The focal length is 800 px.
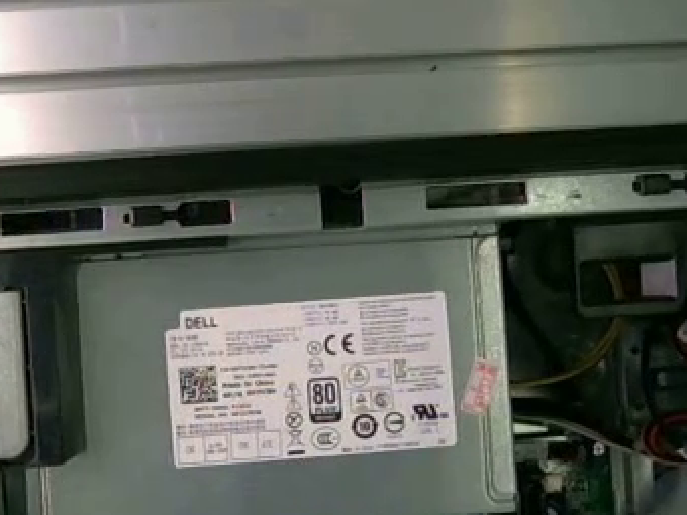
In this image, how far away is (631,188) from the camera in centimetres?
22.3

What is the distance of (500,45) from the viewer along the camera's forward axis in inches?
15.62

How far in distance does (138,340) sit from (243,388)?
1.23 inches

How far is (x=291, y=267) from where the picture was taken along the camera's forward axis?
0.713 ft

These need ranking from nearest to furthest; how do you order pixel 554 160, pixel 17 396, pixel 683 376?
pixel 17 396
pixel 554 160
pixel 683 376

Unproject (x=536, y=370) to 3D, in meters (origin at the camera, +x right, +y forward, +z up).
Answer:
(0.088, 0.380, -0.052)

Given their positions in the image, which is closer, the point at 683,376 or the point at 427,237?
the point at 427,237

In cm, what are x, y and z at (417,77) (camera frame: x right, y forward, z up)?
(3.4, 39.0, 8.5)

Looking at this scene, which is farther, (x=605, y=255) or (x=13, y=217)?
(x=605, y=255)

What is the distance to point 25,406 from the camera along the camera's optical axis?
195 millimetres

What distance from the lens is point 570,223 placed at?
0.748ft

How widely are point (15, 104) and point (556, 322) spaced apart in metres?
0.273

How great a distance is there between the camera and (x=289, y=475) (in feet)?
0.705

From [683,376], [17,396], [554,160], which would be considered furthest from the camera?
[683,376]

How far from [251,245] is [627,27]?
0.272m

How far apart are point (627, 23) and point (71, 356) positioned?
32.0 cm

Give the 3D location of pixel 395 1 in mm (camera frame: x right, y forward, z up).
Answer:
(24, 391, 122)

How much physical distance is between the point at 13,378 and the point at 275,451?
2.84 inches

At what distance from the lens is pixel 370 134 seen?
386 millimetres

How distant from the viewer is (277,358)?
0.709 ft

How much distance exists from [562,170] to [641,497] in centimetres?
22.4

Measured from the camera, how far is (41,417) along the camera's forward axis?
0.196 meters
